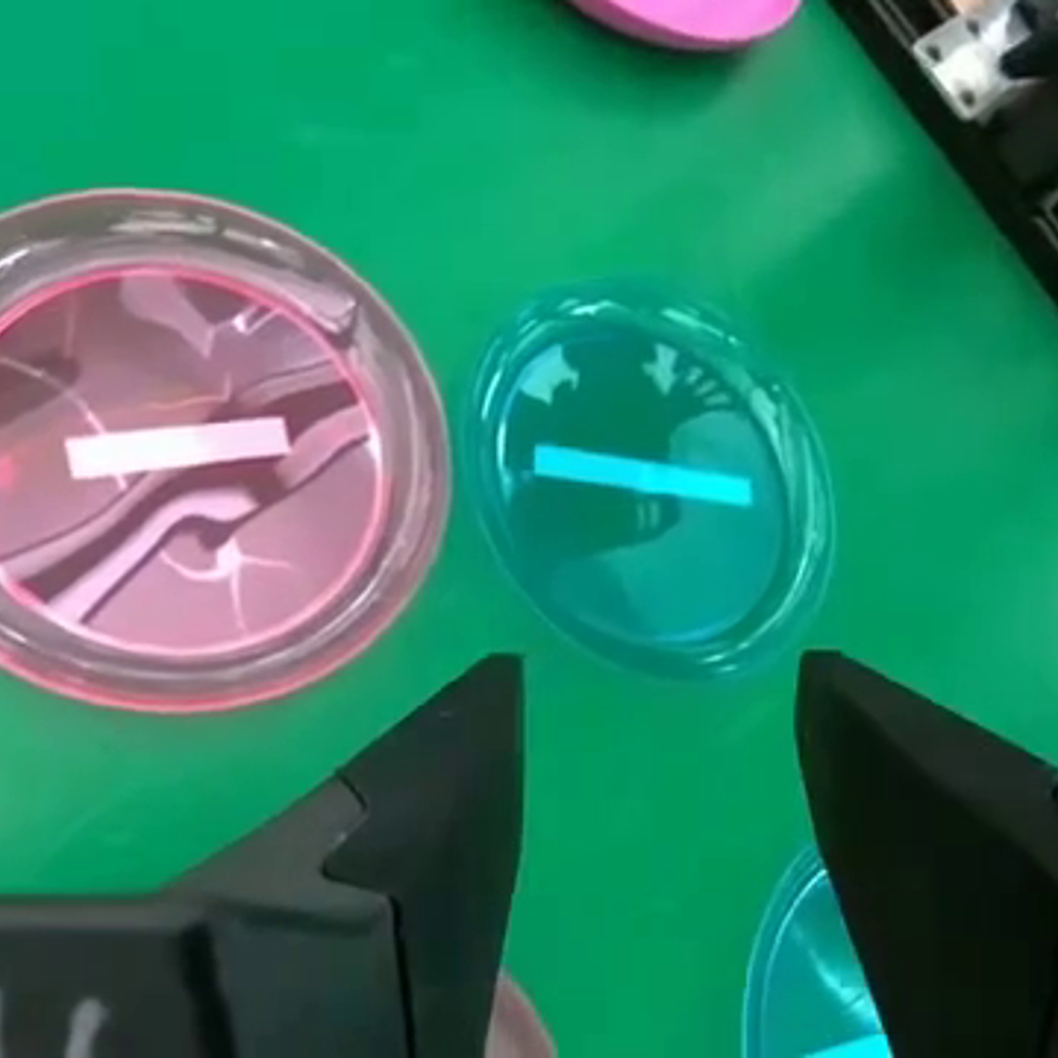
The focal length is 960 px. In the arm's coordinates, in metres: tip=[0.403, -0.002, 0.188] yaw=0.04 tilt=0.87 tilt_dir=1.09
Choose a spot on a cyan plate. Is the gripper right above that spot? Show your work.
Cyan plate: pixel (653, 512)
Going straight down, the gripper lands at: (263, 829)
Error right in the picture ≈ 0.126 m
Error up in the picture ≈ 0.116 m
Picture right, in the arm's axes = (cos(yaw), sin(yaw)) = (cos(0.04), sin(0.04)) = (0.999, 0.040)
Picture up, in the arm's axes = (-sin(yaw), cos(yaw)) = (-0.040, 0.999)
Move = error right · picture right + error up · picture up = 0.126 · (0.999, 0.040) + 0.116 · (-0.040, 0.999) = (0.121, 0.121) m
Target = tip + move = (0.403, -0.002) + (0.121, 0.121) = (0.524, 0.119) m
Length of the move = √(0.121² + 0.121²) = 0.171 m
Lined up (within 0.02 m)? 0.171 ≥ 0.02, so no
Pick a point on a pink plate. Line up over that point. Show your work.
Pink plate: pixel (154, 442)
Going straight down, the gripper lands at: (263, 829)
Error right in the picture ≈ -0.044 m
Error up in the picture ≈ 0.106 m
Picture right, in the arm's axes = (cos(yaw), sin(yaw)) = (cos(0.04), sin(0.04)) = (0.999, 0.040)
Picture up, in the arm's axes = (-sin(yaw), cos(yaw)) = (-0.040, 0.999)
Move = error right · picture right + error up · picture up = -0.044 · (0.999, 0.040) + 0.106 · (-0.040, 0.999) = (-0.048, 0.104) m
Target = tip + move = (0.403, -0.002) + (-0.048, 0.104) = (0.355, 0.102) m
Length of the move = √((-0.048)² + 0.104²) = 0.115 m
Lined up already (within 0.02 m)? 0.115 ≥ 0.02, so no
